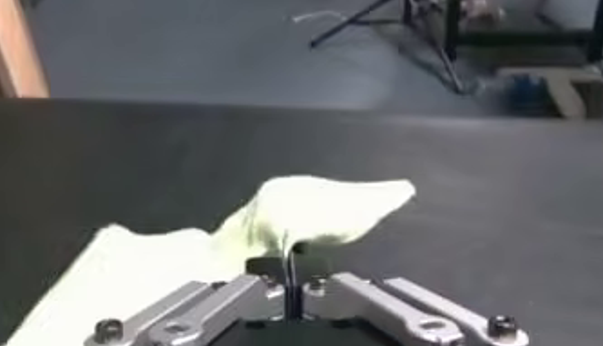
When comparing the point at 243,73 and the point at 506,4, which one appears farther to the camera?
the point at 506,4

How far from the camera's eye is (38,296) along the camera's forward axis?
278mm

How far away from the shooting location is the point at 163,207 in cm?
32.4

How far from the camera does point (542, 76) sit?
1997 millimetres

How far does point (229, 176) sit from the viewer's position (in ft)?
1.129

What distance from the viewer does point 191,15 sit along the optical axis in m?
2.645

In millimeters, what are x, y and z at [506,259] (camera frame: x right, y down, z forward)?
(94, 40, 288)

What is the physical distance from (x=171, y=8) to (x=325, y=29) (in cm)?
79.7

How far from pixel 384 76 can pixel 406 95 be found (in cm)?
14.8

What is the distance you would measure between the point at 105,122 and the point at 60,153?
0.132ft

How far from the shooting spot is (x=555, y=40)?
2.212m

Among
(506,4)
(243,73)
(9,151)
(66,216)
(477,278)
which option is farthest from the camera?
(506,4)

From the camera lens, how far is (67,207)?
0.327 metres

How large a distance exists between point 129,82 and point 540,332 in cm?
207.8

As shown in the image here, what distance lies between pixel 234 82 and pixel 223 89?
0.186 ft

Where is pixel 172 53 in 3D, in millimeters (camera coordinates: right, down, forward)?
(-517, -479, 2338)

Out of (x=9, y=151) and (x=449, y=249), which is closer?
(x=449, y=249)

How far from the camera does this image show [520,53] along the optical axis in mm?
2176

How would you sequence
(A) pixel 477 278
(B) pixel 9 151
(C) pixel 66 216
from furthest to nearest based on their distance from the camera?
(B) pixel 9 151 → (C) pixel 66 216 → (A) pixel 477 278

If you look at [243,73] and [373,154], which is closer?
[373,154]

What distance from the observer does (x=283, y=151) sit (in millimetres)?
361

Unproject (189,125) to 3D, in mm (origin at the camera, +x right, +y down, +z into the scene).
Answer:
(-74, -31, 388)

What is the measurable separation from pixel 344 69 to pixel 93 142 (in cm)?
183.0
